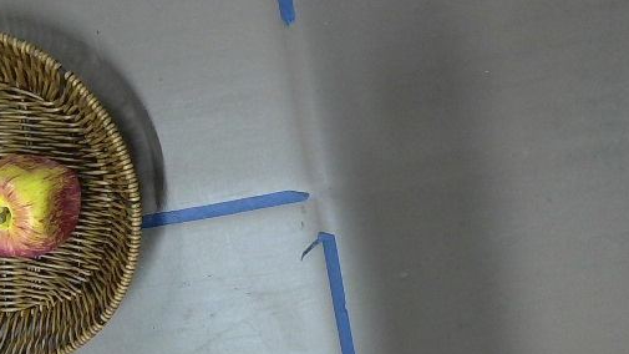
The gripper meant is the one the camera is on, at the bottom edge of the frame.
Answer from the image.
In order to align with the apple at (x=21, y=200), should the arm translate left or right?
Left!
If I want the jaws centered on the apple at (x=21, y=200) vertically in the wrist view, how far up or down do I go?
It's 0.1 centimeters up.
